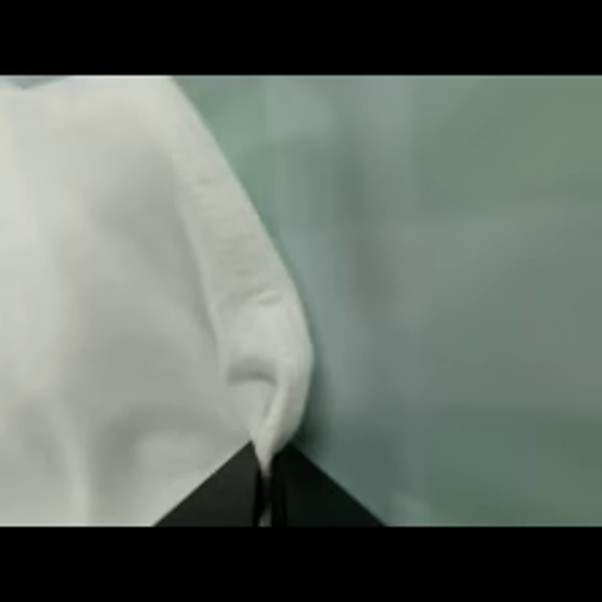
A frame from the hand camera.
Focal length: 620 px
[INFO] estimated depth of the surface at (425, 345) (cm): 14.8
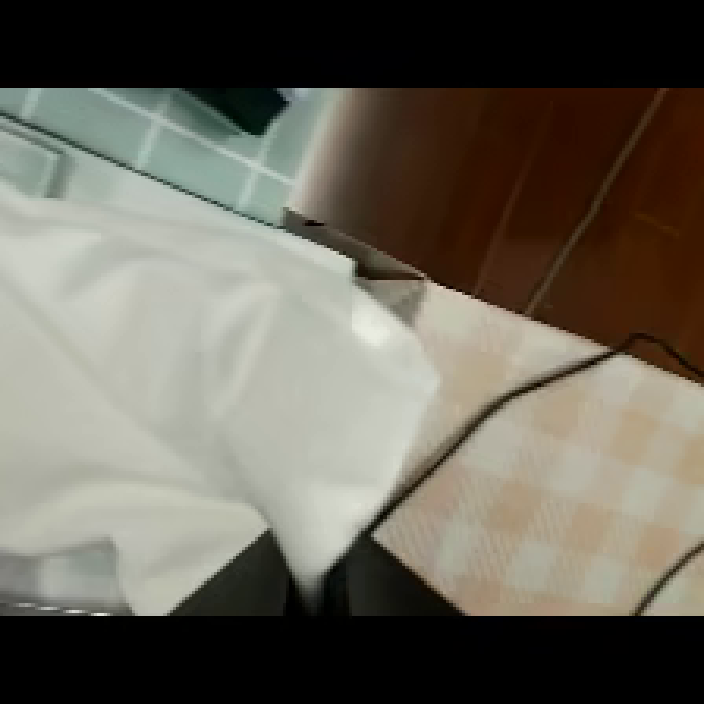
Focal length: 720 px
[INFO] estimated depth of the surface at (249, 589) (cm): 14.2
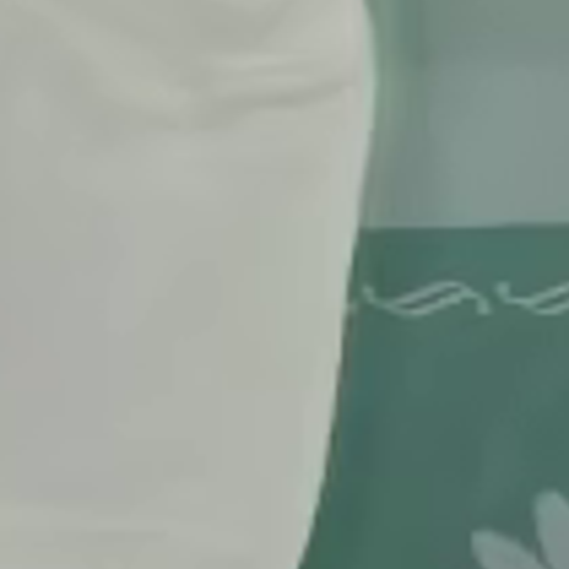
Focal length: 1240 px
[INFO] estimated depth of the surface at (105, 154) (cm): 34.7
